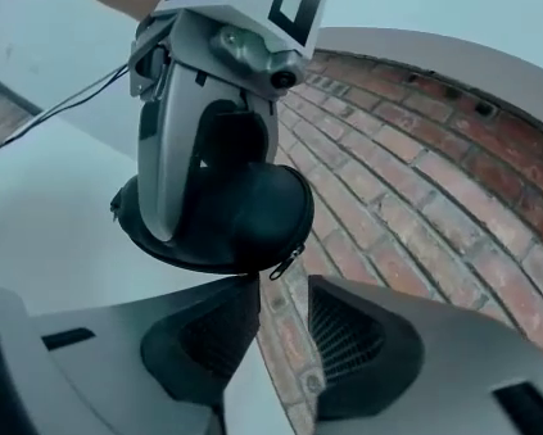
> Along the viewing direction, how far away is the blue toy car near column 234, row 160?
Not in frame.
> From the camera, how far is pixel column 292, row 10?
Roughly 8.1 centimetres.
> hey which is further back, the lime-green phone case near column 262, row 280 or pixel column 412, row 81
Not visible.
> I'd like the distance from the camera to pixel column 231, row 94.
Roughly 11.2 centimetres.
> What's the range from the camera to the case near column 238, row 213?
Roughly 10.8 centimetres.
